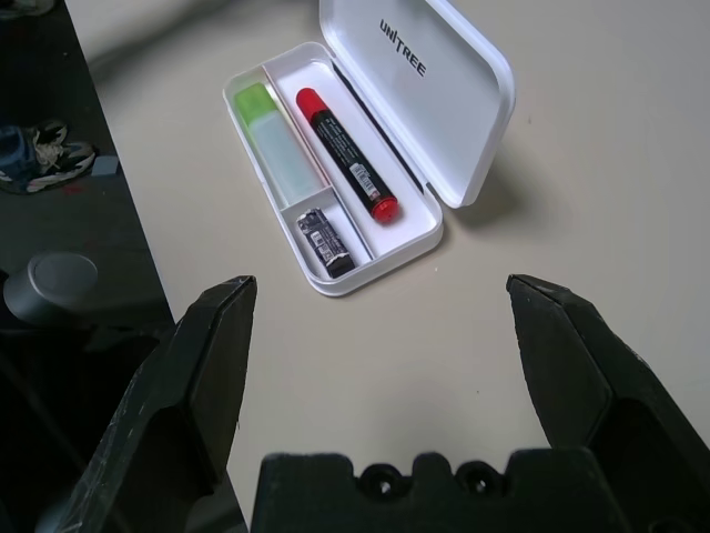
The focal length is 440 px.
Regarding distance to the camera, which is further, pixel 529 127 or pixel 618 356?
pixel 529 127

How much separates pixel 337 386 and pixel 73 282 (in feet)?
1.135

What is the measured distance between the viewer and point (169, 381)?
0.080m

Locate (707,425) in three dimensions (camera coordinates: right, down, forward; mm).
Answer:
(160, 71, 192)

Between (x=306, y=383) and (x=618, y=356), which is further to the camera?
(x=306, y=383)

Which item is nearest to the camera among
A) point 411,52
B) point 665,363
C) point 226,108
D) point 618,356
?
point 618,356

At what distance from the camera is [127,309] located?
47.7 centimetres

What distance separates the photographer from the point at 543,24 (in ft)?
1.040

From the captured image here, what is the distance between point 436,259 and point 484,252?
2.7 centimetres

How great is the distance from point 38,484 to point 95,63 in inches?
13.93

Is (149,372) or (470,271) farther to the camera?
(470,271)

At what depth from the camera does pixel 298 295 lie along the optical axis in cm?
25.7

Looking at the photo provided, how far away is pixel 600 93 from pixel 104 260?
0.483 metres

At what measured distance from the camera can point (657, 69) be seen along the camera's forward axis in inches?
11.06

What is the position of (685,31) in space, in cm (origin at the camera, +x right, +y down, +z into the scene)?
(22.6, -15.7, 29.0)

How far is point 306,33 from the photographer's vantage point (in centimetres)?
36.0

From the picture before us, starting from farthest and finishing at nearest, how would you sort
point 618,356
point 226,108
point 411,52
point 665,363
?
point 226,108, point 411,52, point 665,363, point 618,356

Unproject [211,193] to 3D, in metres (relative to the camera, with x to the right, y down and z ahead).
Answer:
(-0.095, -0.050, 0.302)

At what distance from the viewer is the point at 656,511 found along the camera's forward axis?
69 millimetres

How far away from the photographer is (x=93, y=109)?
1.495 metres

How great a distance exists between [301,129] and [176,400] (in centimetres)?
26.4

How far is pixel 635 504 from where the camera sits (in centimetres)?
7.3

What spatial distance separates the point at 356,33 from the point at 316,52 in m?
0.053
